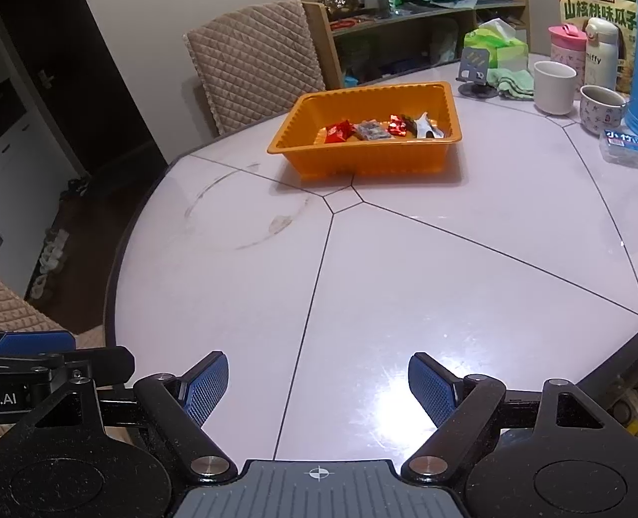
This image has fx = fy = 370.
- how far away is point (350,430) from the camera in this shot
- About 30.3 centimeters.
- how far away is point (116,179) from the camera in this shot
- About 259.0 centimeters.
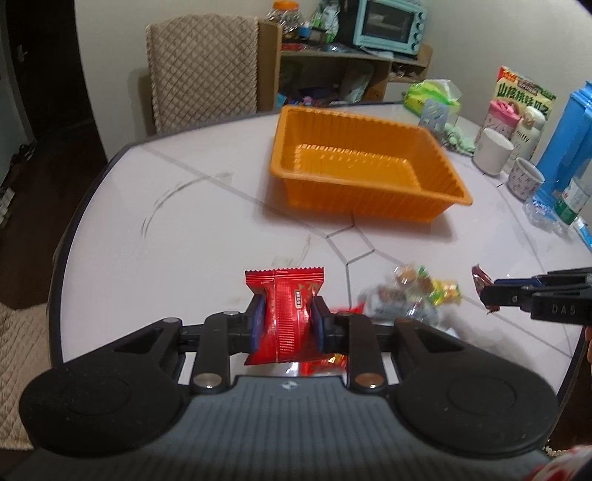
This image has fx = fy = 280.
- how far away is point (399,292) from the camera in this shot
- About 26.6 centimeters.
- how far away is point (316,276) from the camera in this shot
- About 16.4 centimeters.
